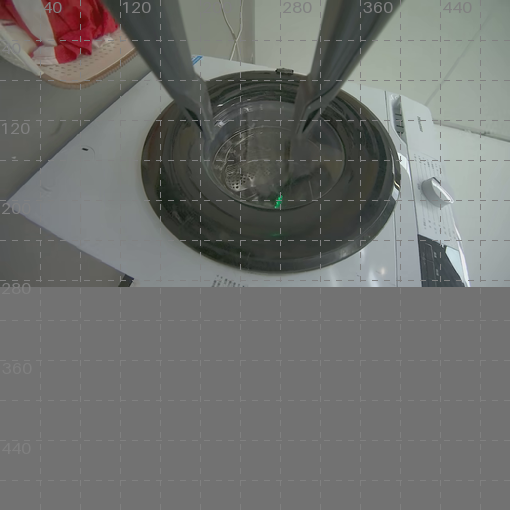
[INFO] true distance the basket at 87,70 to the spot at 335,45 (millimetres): 464
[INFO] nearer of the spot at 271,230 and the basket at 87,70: spot at 271,230
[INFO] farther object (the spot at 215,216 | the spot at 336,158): spot at 336,158
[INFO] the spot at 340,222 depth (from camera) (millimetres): 300
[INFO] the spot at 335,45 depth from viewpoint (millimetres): 68
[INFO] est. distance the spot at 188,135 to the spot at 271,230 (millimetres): 244
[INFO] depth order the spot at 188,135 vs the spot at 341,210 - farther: spot at 188,135
